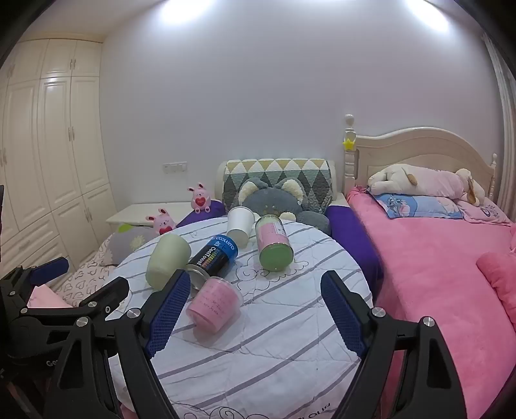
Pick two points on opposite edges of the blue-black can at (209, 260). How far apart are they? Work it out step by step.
True size ≈ 6.2 cm
Edge pixels: (200, 251), (224, 275)
Apparent size = √((224 − 200)² + (275 − 251)²) = 34 px
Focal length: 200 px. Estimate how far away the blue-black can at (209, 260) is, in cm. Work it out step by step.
Depth = focal length × true size ÷ apparent size = 200 × 6.2 ÷ 34 = 36.5 cm
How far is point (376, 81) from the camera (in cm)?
86.9
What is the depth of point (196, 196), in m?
1.06
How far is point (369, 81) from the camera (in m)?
0.89
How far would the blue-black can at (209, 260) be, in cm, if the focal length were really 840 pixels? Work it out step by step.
Depth = focal length × true size ÷ apparent size = 840 × 6.2 ÷ 34 = 153.2 cm
